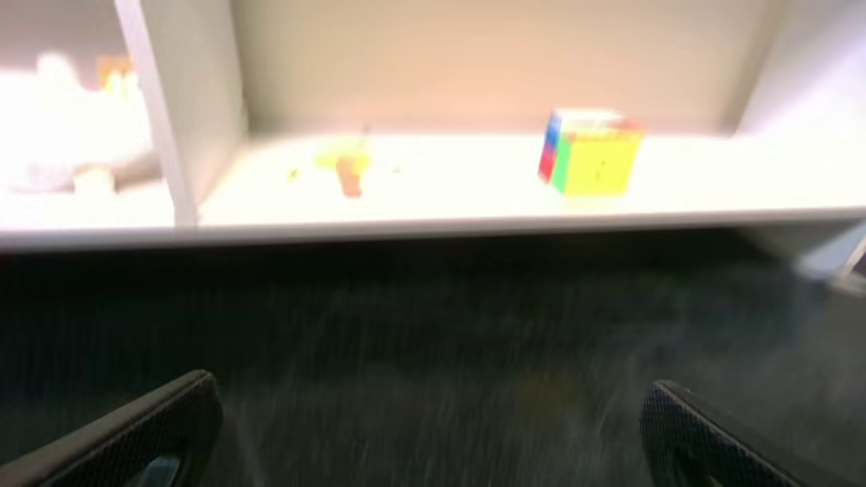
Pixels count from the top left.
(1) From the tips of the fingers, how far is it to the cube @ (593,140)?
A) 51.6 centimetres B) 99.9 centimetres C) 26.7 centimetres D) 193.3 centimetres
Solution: C)
